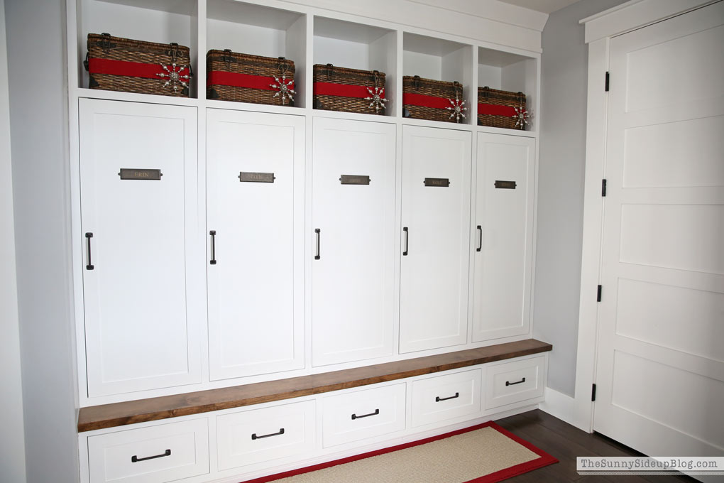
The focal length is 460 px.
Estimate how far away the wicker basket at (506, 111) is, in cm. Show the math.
Edges: (477, 113), (529, 114)
Actual size: about 35.2 cm
Size in the image = sqrt((529 - 477)^2 + (114 - 113)^2) = 52 px
Depth = focal length * actual size / size in the image = 460 * 35.2 / 52 = 311.4 cm
